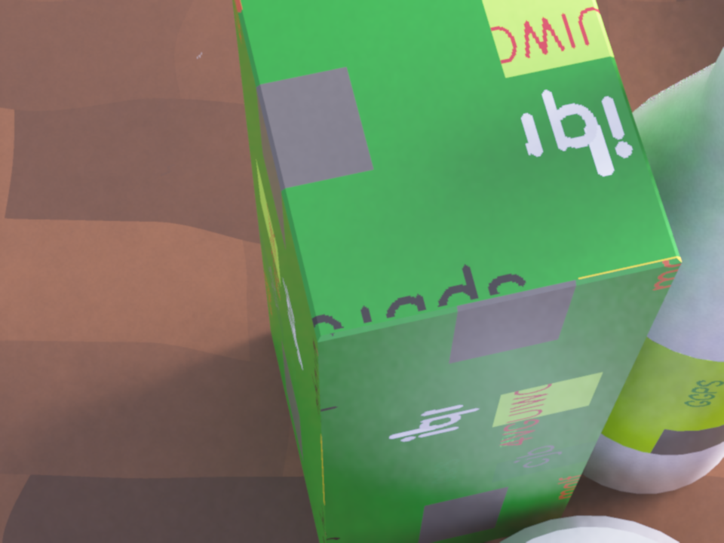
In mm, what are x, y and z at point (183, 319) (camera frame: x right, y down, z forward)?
(-53, 14, 511)

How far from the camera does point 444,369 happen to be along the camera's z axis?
1.091ft

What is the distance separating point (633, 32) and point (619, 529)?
0.173 metres

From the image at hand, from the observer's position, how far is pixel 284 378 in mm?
481

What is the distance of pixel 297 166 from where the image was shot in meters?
0.313

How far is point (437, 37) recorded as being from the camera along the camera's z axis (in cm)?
32.3

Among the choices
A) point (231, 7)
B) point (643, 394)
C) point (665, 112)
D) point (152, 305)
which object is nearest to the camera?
point (665, 112)

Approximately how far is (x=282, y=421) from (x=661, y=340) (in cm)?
14.8

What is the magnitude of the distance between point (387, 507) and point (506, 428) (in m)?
0.054

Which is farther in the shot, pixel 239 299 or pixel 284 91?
pixel 239 299

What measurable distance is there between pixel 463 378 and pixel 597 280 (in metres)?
0.045

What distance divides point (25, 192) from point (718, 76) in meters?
0.263

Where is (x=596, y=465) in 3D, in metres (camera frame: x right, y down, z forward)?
(0.065, 0.054, 0.481)

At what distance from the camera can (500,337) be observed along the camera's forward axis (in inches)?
12.69

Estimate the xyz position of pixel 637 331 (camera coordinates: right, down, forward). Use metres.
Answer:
(0.054, 0.012, 0.339)

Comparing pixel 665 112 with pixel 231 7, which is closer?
pixel 665 112

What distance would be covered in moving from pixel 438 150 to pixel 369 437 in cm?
7.5

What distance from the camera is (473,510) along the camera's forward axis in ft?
1.466

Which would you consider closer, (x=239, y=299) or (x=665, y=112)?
(x=665, y=112)

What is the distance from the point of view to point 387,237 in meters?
0.308

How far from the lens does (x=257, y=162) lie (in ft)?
1.227

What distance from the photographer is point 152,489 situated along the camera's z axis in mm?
492

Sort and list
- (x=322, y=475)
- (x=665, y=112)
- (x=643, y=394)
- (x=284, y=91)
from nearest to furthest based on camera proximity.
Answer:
(x=284, y=91) → (x=665, y=112) → (x=322, y=475) → (x=643, y=394)
